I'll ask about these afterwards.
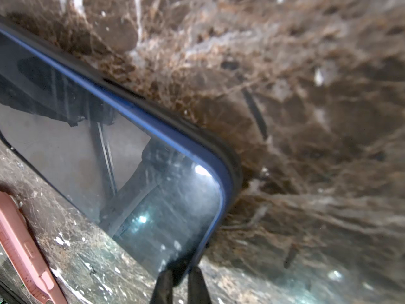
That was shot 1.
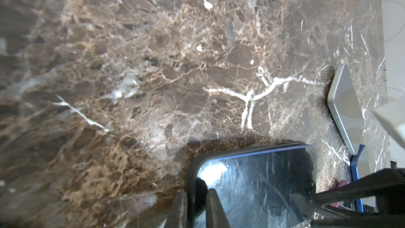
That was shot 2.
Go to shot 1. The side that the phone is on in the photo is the left.
